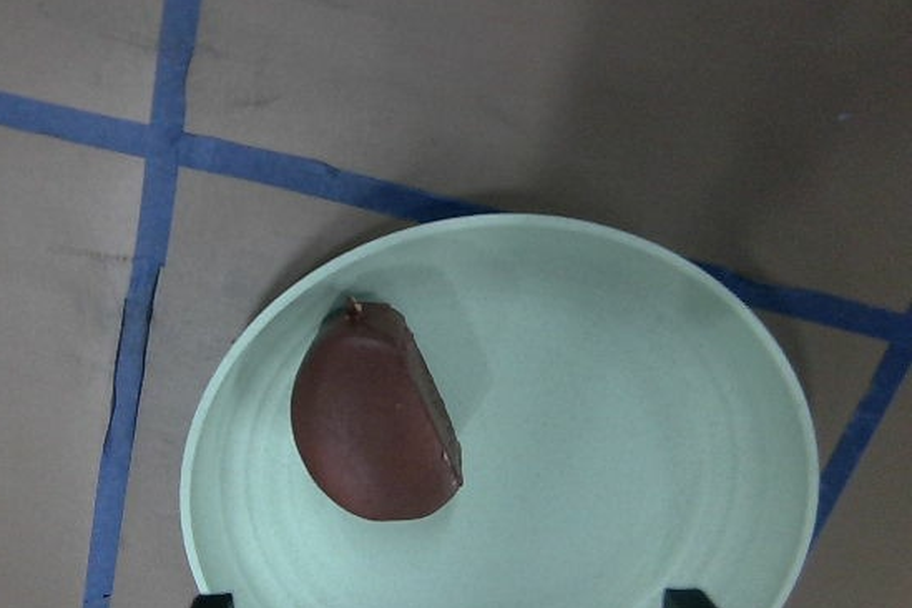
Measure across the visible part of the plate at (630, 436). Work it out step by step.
Actual size: about 19.5 cm
Edge pixels: (181, 475), (818, 475)
Size in the image = 818 - 181 = 637 px
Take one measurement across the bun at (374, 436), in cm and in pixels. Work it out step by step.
Actual size: about 6.4 cm
Edge pixels: (322, 320), (412, 518)
Size in the image = sqrt((412 - 322)^2 + (518 - 320)^2) = 217 px
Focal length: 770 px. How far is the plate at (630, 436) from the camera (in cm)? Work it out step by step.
Distance = focal length * actual size / size in the image = 770 * 19.5 / 637 = 23.6 cm
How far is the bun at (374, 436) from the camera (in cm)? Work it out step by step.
Distance = focal length * actual size / size in the image = 770 * 6.4 / 217 = 22.7 cm
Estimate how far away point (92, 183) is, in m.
0.24
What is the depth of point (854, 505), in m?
0.27
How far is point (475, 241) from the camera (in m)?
0.22
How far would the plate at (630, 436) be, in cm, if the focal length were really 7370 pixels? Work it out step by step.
Distance = focal length * actual size / size in the image = 7370 * 19.5 / 637 = 225.6 cm
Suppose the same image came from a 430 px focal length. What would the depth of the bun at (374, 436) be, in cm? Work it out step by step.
Distance = focal length * actual size / size in the image = 430 * 6.4 / 217 = 12.7 cm
